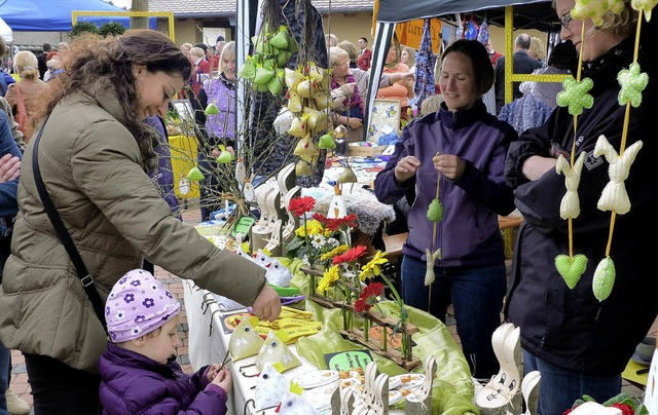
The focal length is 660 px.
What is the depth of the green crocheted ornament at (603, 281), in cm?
104.0
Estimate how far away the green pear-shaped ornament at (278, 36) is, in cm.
307.2
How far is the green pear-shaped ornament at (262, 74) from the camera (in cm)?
310.2
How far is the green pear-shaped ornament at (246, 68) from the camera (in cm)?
313.1
